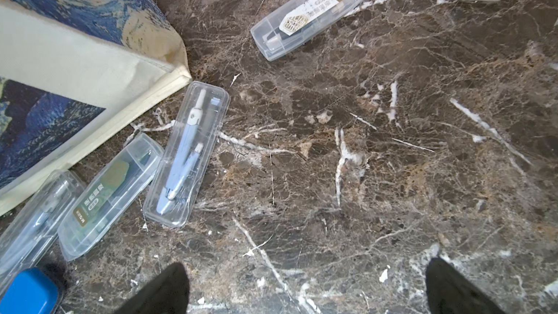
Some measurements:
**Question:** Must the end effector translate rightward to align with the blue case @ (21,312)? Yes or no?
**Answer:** no

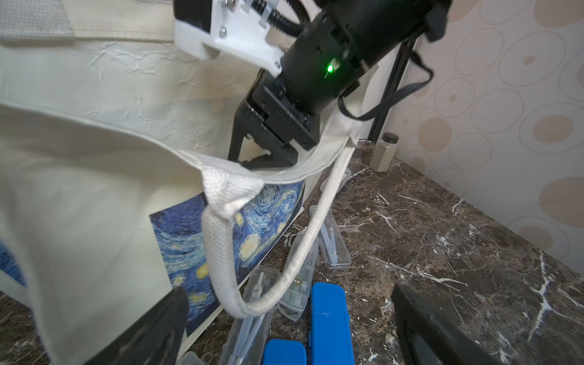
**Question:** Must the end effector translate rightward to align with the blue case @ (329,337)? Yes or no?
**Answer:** yes

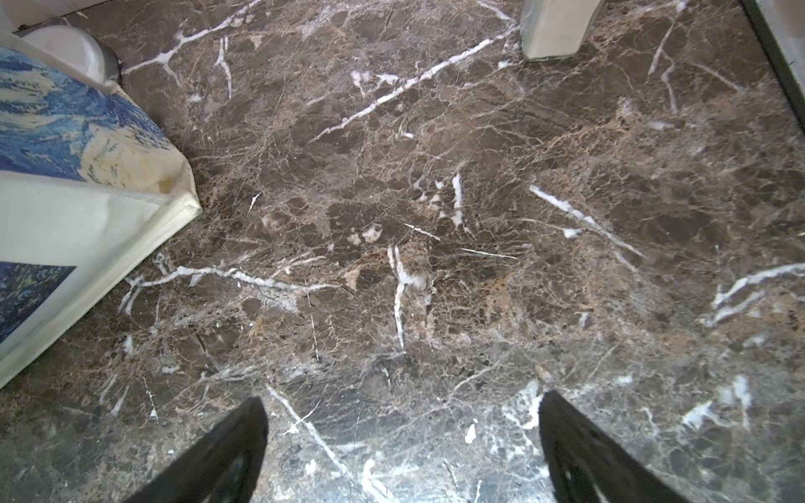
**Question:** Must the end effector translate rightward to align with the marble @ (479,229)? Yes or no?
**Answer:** yes

